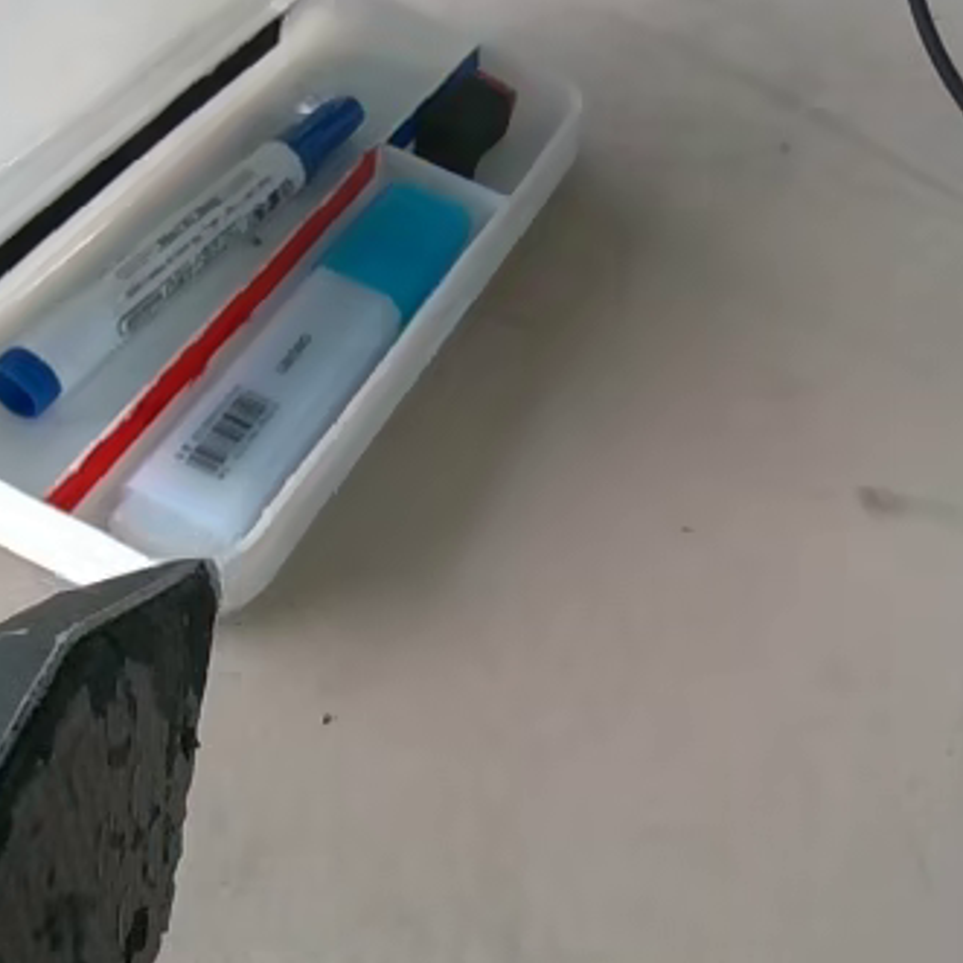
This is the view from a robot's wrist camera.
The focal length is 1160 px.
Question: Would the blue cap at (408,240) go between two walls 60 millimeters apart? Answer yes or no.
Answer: yes

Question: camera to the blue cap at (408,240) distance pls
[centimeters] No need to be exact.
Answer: approx. 27 centimeters

